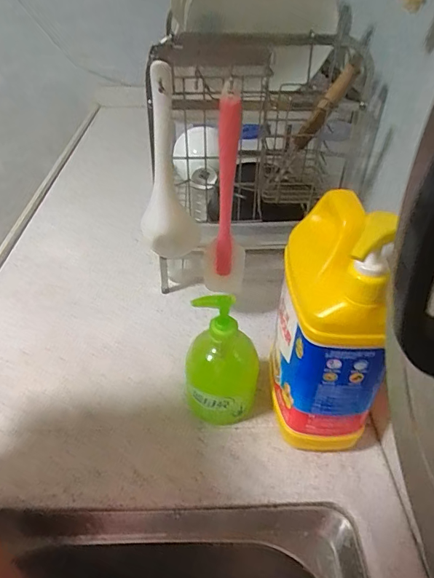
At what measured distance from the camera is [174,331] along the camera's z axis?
0.605m

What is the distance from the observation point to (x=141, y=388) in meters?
0.530

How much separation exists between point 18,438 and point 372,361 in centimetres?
38.9

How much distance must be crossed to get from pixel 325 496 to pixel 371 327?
201 mm

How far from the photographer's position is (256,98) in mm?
494

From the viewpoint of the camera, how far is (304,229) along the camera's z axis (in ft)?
1.417

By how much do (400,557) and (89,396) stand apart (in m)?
0.369

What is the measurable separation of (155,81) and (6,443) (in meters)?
0.416

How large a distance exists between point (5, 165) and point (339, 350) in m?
1.629

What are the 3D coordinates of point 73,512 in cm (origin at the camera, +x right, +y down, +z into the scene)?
(-14.6, 22.7, 43.0)

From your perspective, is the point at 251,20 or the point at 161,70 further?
the point at 251,20

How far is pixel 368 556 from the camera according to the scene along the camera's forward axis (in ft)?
1.302

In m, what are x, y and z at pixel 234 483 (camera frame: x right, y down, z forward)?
(0.018, 0.201, 0.438)

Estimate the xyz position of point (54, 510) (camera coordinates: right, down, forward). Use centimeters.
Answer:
(-16.4, 22.4, 42.6)

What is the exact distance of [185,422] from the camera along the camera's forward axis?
491 mm

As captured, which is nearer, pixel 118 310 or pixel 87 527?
pixel 87 527

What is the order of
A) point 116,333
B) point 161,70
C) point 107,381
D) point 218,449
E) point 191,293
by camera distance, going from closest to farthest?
point 161,70, point 218,449, point 107,381, point 116,333, point 191,293

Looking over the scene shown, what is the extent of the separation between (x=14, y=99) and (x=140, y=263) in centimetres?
117.0

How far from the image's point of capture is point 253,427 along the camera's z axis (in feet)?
1.603

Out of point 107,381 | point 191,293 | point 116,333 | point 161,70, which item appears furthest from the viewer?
point 191,293

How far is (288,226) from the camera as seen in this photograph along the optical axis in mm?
594

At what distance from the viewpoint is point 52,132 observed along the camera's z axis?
60.37 inches
